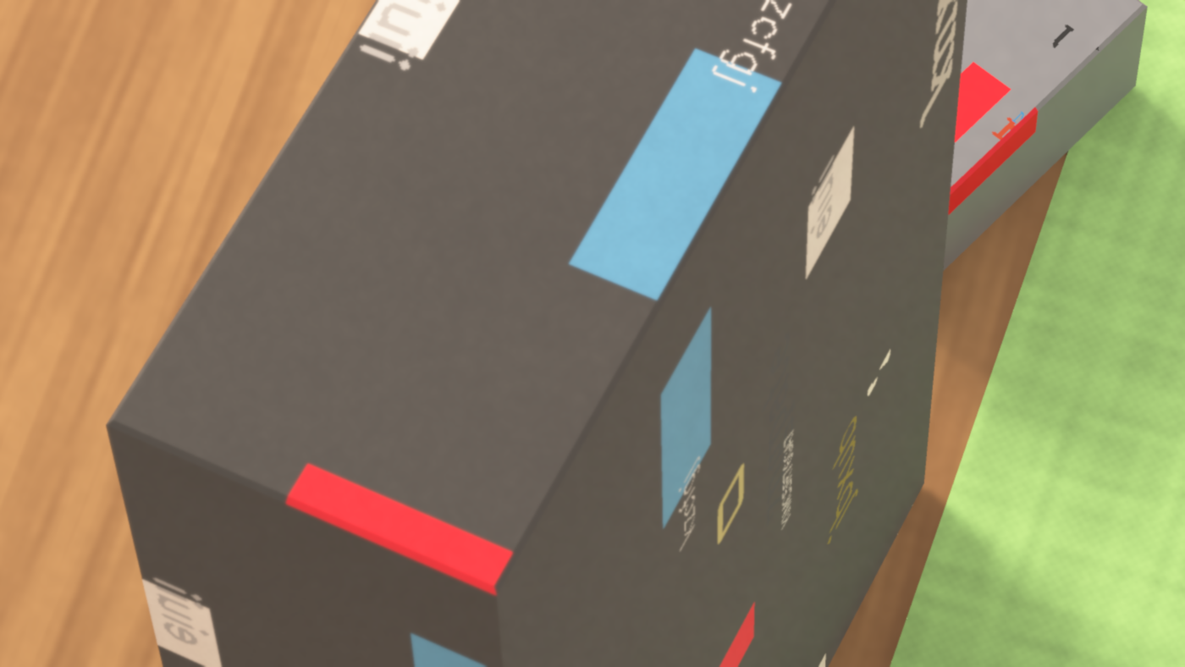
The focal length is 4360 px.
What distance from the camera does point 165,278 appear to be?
2.889 ft

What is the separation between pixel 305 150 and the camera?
615 millimetres

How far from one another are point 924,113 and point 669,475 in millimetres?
100

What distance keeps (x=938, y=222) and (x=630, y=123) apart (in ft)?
0.513

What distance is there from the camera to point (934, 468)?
0.854 meters

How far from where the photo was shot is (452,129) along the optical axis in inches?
24.27

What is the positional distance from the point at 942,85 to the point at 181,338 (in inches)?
6.75

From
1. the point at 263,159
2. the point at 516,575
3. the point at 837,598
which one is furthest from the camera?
the point at 263,159

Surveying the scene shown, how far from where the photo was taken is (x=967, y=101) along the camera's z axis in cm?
86.2

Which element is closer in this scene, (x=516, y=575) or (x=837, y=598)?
(x=516, y=575)

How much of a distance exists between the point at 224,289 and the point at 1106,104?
0.330 metres

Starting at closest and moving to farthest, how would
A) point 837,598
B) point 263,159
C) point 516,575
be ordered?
point 516,575 < point 837,598 < point 263,159

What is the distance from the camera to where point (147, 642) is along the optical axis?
83.8cm

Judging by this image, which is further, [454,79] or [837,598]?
[837,598]

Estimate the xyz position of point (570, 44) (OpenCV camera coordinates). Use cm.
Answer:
(-0.3, -4.1, 62.3)

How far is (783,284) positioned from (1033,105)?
0.677 ft

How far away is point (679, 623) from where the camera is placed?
692 mm

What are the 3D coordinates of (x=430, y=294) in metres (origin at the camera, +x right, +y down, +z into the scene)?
(-0.022, -0.005, 0.602)

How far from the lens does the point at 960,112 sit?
0.861m

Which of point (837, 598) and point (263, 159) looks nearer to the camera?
point (837, 598)

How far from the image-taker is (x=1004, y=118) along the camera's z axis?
0.860 metres

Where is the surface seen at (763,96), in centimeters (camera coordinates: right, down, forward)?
(2.4, -3.4, 61.8)

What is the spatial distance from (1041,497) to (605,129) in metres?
0.257
